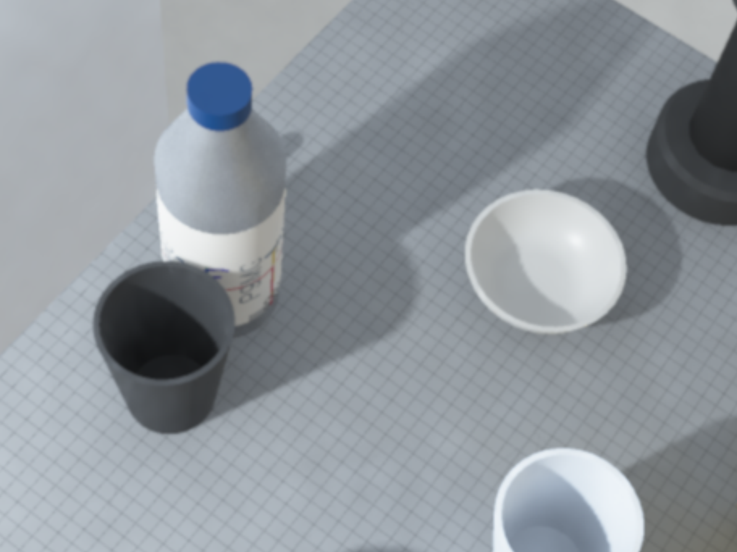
| the cup located at (563,530) z-depth | 787mm |
| depth order the bottle located at (225,191) vs the bowl located at (545,262) - farther | the bowl |
| point (351,476) depth (from camera) | 800mm |
